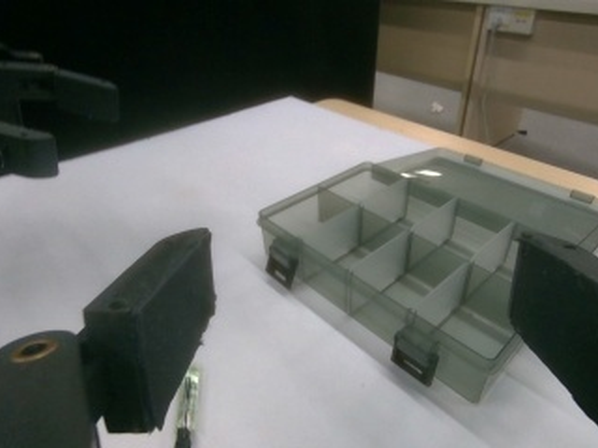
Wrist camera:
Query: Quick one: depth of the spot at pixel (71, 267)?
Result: I'd say 13.2 inches.
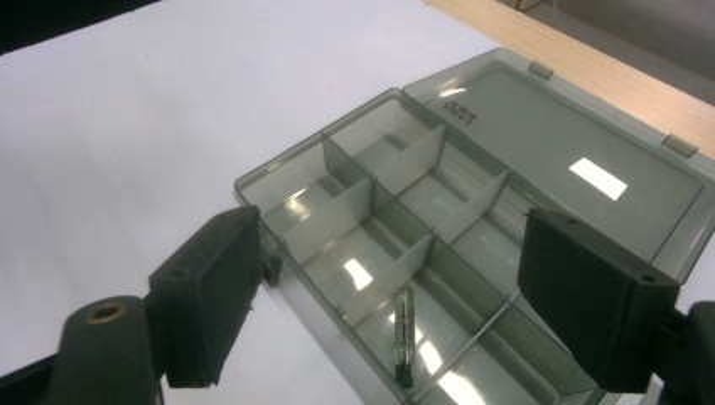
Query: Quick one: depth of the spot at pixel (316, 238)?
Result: I'd say 8.3 inches.
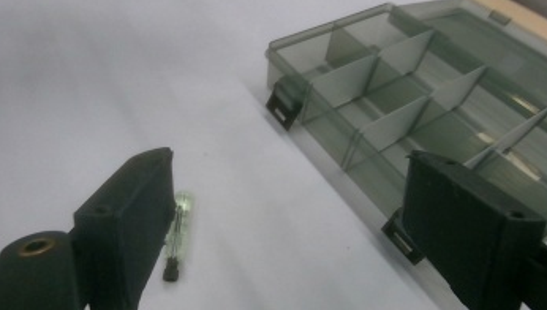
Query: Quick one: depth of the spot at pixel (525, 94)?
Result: I'd say 9.5 inches.
